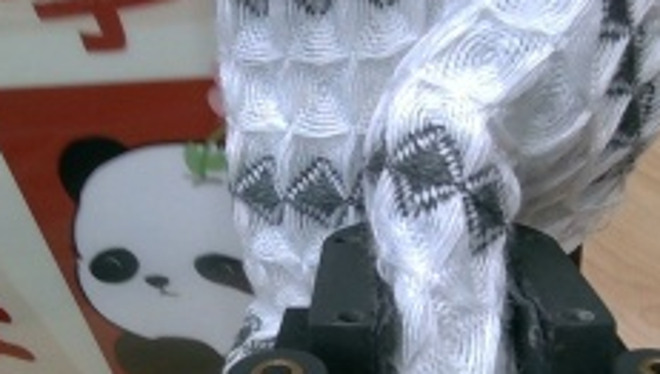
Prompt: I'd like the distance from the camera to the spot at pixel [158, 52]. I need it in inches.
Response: 5.3 inches.

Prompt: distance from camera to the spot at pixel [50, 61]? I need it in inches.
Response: 5.6 inches.

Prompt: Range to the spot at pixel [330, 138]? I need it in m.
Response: 0.096 meters.

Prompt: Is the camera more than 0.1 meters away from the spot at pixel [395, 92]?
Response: No.

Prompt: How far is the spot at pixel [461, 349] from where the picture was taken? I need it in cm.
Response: 7.3 centimeters.

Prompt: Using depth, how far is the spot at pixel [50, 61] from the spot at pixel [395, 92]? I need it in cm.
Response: 9.3 centimeters.

